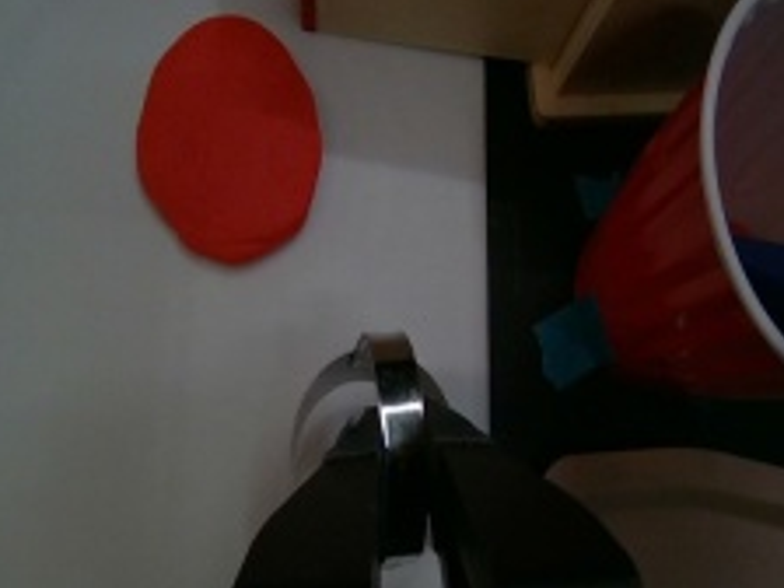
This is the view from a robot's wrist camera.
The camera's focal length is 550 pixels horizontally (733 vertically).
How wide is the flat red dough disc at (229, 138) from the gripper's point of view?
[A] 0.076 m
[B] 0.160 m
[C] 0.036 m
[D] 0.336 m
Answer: [A]
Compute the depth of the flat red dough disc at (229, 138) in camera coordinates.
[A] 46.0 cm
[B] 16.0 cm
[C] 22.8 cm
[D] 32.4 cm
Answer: [C]
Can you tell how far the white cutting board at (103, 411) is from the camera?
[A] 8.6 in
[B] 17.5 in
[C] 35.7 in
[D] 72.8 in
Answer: [A]
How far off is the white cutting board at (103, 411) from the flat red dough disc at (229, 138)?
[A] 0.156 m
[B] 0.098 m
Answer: [B]
